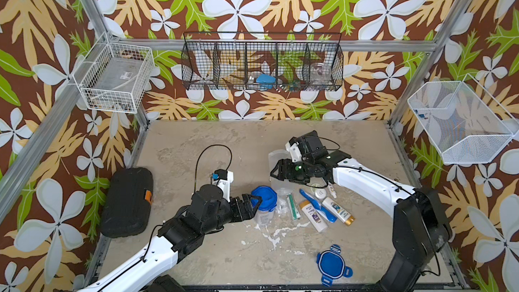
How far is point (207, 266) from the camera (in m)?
0.83
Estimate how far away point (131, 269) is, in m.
0.48
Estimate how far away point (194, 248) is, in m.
0.58
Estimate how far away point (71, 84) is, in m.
0.75
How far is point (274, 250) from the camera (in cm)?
86.3
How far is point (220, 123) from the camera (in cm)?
125.1
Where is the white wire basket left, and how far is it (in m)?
(115, 77), 0.868 m
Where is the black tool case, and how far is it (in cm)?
(127, 202), 90.2 cm
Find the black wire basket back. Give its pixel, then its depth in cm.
(246, 61), 98.8 cm
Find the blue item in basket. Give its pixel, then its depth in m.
(265, 81), 0.961 m
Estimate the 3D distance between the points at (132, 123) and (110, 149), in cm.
22.0
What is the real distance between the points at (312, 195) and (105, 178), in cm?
77.0
